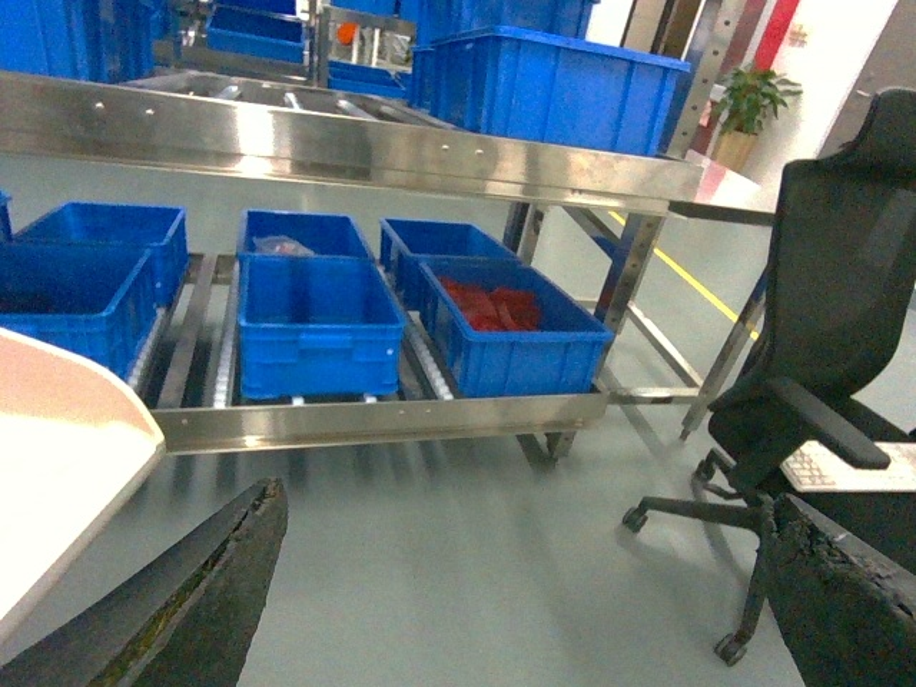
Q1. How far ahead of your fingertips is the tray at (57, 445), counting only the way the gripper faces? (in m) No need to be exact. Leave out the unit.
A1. 0.10

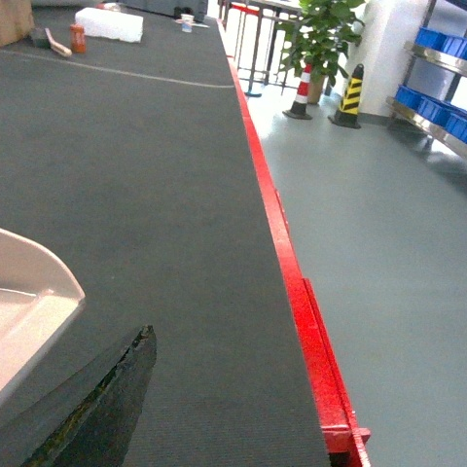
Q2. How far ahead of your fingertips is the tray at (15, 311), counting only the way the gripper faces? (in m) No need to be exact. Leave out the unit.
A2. 0.09

